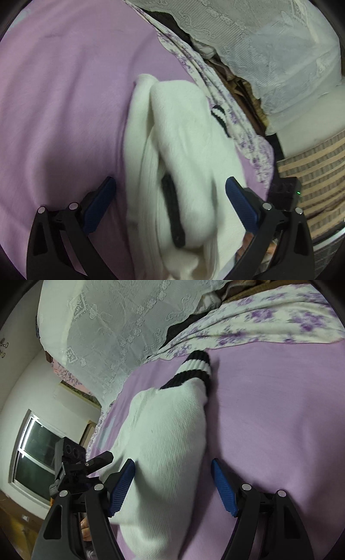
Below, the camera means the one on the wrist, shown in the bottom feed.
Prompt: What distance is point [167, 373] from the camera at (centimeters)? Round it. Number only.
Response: 31

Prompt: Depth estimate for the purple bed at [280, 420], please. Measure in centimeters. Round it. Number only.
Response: 8

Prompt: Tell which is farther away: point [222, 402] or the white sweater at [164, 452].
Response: point [222, 402]

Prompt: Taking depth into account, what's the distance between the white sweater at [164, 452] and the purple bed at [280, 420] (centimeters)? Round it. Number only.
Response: 10

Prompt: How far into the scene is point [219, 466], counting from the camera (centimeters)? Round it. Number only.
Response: 10

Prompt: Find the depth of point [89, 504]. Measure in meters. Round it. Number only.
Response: 0.05

